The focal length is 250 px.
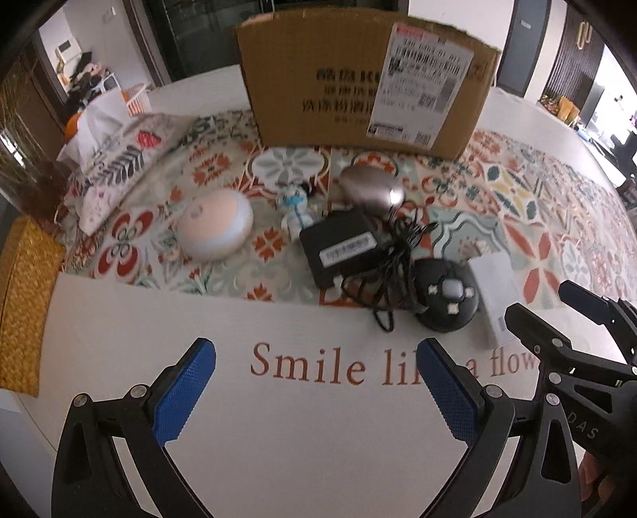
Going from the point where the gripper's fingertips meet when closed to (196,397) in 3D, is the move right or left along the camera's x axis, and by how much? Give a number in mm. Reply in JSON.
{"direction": "left", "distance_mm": 50}

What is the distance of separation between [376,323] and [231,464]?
15.8 centimetres

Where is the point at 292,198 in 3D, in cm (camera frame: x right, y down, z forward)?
(-1.9, -5.8, 19.0)

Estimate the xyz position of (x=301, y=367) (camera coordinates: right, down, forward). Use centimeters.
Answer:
(-1.0, 6.8, 16.3)

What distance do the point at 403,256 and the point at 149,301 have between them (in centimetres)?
22.3

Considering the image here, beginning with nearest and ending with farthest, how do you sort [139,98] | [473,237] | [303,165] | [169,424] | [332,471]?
1. [169,424]
2. [332,471]
3. [473,237]
4. [303,165]
5. [139,98]

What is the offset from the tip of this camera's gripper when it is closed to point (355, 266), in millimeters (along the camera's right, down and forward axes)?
(27, -38, 31)

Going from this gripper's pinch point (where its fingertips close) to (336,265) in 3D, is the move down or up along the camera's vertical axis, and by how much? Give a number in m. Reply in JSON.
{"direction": "up", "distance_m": 0.038}

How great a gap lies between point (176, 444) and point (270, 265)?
6.90 inches

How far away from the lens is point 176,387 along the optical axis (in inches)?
2.83

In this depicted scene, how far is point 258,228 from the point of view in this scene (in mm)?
213

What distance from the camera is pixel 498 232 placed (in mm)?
197

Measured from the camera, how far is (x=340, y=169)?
9.31 inches

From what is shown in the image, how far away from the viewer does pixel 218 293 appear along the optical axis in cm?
19.0

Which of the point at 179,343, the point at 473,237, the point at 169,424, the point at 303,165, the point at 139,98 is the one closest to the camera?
the point at 169,424

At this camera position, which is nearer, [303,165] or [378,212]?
[378,212]

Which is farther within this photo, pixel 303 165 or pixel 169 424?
pixel 303 165

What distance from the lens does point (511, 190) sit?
0.221 m

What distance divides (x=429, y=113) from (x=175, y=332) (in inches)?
12.16

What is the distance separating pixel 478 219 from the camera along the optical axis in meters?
0.204

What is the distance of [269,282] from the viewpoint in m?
0.191

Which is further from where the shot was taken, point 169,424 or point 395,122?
point 395,122

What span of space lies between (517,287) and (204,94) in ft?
1.939

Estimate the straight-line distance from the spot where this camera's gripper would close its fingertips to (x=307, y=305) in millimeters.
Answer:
52

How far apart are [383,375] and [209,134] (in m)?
0.364

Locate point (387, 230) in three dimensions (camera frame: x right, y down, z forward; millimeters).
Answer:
(62, -34, 202)

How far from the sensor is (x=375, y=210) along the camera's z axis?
0.608 feet
